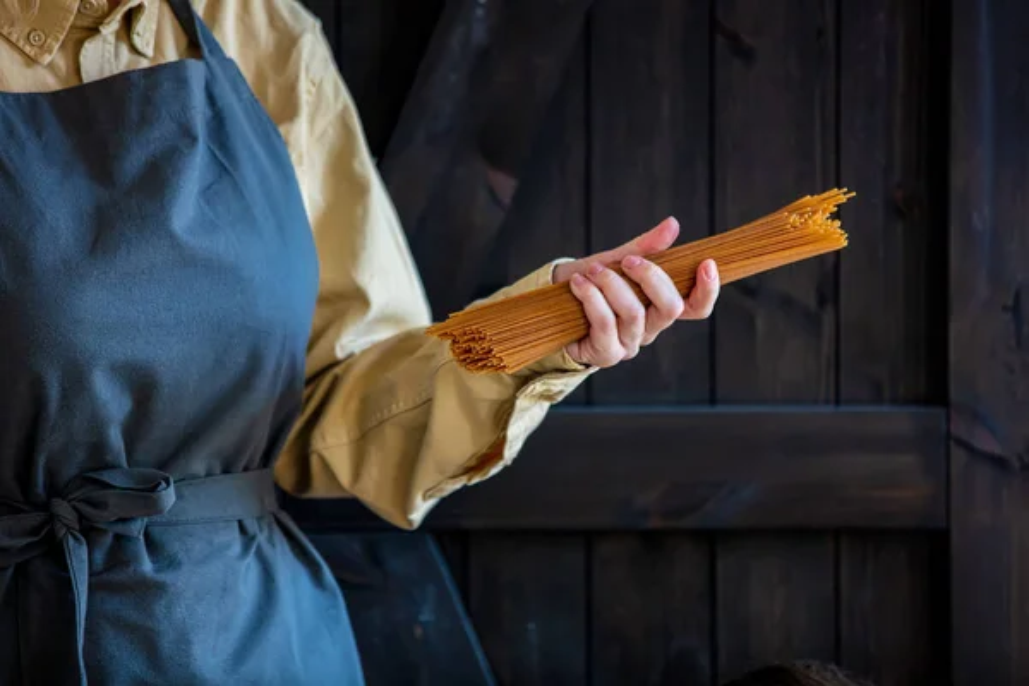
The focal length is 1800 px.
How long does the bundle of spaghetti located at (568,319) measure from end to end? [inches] approximately 9.8 inches
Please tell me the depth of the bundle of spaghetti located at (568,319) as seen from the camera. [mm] approximately 1050 millimetres
